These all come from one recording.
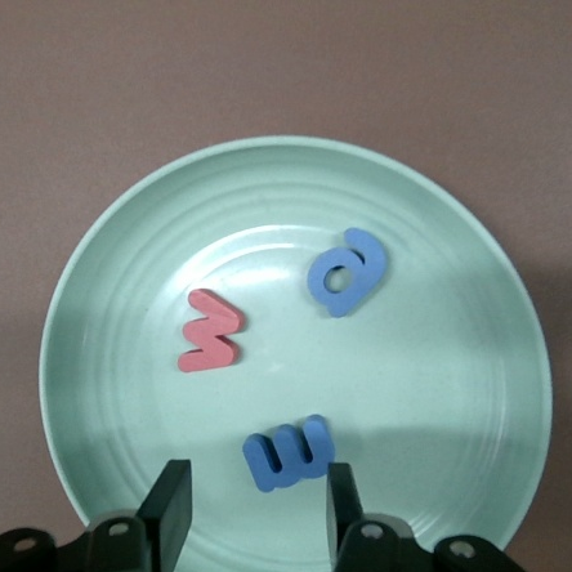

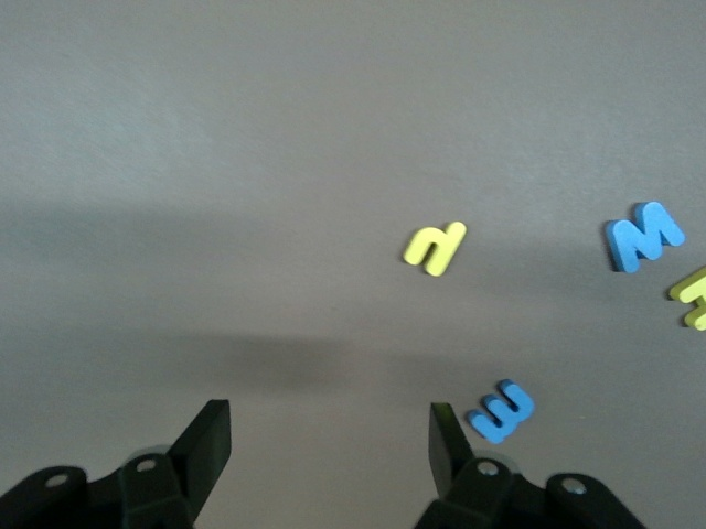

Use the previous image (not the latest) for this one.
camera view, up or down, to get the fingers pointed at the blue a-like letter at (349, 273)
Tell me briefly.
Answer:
Up from the camera's view.
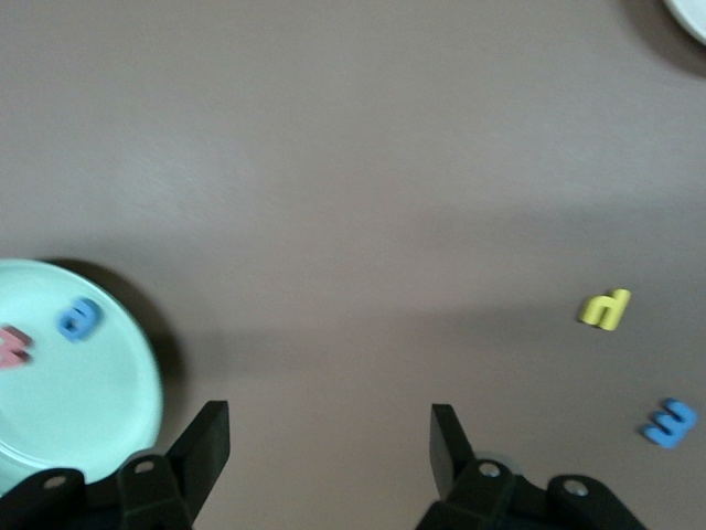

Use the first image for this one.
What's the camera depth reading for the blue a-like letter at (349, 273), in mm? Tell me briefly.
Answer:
About 201 mm from the camera.
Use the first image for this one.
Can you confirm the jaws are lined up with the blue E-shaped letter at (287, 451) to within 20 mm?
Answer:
yes
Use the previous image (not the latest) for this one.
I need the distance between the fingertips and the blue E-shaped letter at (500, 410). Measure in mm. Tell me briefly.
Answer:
Around 138 mm, I'd say.
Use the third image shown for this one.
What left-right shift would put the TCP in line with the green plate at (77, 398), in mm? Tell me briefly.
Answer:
Around 219 mm to the left.
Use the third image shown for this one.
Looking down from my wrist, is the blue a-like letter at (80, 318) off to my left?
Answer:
yes
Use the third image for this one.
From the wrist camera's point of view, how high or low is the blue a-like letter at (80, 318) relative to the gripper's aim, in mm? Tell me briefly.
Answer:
A correction of 9 mm up.
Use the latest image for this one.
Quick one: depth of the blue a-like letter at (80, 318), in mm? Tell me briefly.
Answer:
331 mm.
